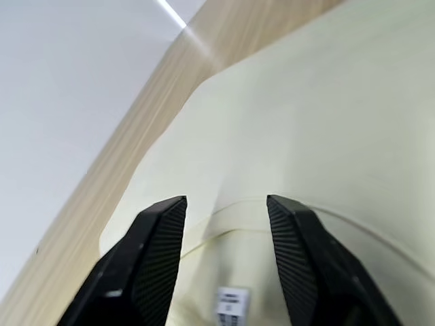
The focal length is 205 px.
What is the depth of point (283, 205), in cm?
7.9
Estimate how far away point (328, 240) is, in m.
0.061
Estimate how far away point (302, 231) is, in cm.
6.4
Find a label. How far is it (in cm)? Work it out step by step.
Location: (231, 302)
Edges: (216, 306), (248, 306)
Size in pixels = 248 − 216 = 32 px
Real size ≈ 1.5 cm
Distance from the camera = focal length × real size ÷ size in pixels = 205 × 1.5 ÷ 32 = 9.6 cm
